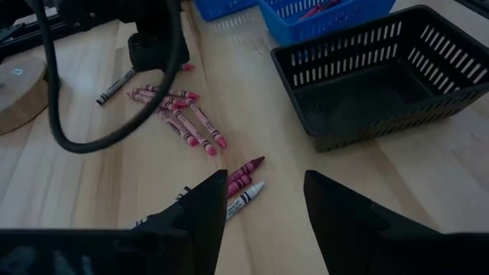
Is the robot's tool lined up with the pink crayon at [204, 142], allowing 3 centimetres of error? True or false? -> False
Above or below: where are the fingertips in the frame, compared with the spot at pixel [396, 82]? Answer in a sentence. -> In the frame, the fingertips are below the spot at pixel [396, 82].
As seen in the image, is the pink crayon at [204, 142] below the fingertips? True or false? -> False.
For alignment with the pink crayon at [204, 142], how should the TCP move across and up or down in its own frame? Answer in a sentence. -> In the tool frame, pointing the fingers straight at the pink crayon at [204, 142] calls for a shift of 5.4 centimetres to the left and 3.5 centimetres down.
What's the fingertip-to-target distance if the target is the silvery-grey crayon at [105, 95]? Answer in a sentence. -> The straight-line distance between the gripper tips and the silvery-grey crayon at [105, 95] is 31.8 centimetres.
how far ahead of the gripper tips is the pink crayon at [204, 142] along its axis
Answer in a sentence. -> The axial distance from the jaws to the pink crayon at [204, 142] is 14.3 centimetres.
